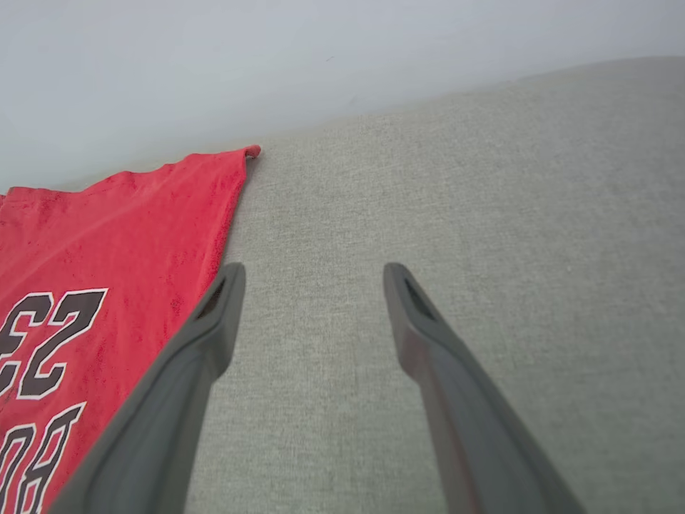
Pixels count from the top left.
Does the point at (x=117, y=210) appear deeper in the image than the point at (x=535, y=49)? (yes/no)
no
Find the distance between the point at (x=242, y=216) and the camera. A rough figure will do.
roughly 11 inches
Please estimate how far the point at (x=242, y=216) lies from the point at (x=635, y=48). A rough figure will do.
roughly 21 inches
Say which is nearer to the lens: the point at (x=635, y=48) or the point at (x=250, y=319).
the point at (x=250, y=319)
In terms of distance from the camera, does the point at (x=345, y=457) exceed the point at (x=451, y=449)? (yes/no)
yes
